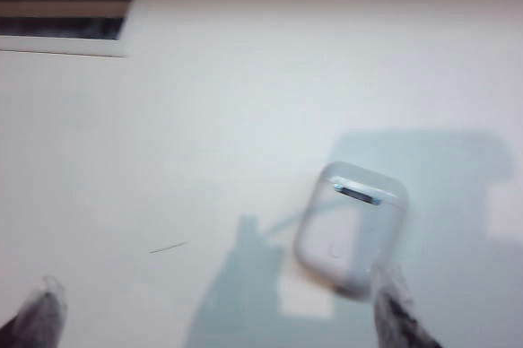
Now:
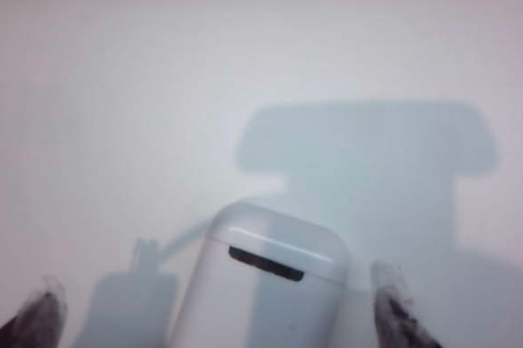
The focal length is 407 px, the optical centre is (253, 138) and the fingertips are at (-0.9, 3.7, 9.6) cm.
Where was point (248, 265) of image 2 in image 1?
[346, 195]
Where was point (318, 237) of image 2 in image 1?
[390, 184]
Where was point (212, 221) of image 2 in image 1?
[321, 172]
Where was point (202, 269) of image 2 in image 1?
[317, 196]
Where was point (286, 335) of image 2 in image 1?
[369, 234]
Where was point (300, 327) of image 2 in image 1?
[378, 230]
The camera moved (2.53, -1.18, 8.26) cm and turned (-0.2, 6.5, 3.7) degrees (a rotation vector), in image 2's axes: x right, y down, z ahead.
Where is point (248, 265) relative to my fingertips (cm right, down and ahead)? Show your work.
Same point in image 1: (346, 195)
Lens distortion: small
Without the rotation = (346, 195) rotated by (0.2, -6.5, -3.7) degrees = (302, 188)
Shift in y = 188 - 265 = -77 px
Pixels from centre = 188 - 138 = 50 px
Depth = (focal length * move down - pixels from centre * move ahead) / shift = (407 * (-1.18) - 50 * 8.26) / (-77) = (-480.26 - 413) / (-77) = -893.26 / (-77) = 11.6 cm
Right of the camera = (x - centre x) * depth / focal length = (248 - 253) * 11.6 / 407 = -0.1 cm
Down from the camera = (y - centre y) * depth / focal length = (265 - 138) * 11.6 / 407 = 3.6 cm
Offset = (right, down, depth) - fingertips = (-0.1, 3.6, 11.6) - (-0.9, 3.7, 9.6) = (0.8, -0.1, 2.0) cm
Would the fingertips close on that exact spot? no
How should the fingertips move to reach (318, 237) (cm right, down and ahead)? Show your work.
Same point in image 1: (390, 184)
Lens distortion: small
Without the rotation = (390, 184) rotated by (0.2, -6.5, -3.7) degrees = (343, 174)
Shift in y = 174 - 237 = -63 px
Pixels from centre = 174 - 138 = 36 px
Depth = (focal length * move down - pixels from centre * move ahead) / shift = (407 * (-1.18) - 36 * 8.26) / (-63) = (-480.26 - 297.36) / (-63) = -777.62 / (-63) = 12.3 cm
Right of the camera = (x - centre x) * depth / focal length = (318 - 253) * 12.3 / 407 = 2.0 cm
Down from the camera = (y - centre y) * depth / focal length = (237 - 138) * 12.3 / 407 = 3.0 cm
Offset = (right, down, depth) - fingertips = (2.0, 3.0, 12.3) - (-0.9, 3.7, 9.6) = (2.9, -0.7, 2.7) cm
Would the fingertips close on that exact spot? no
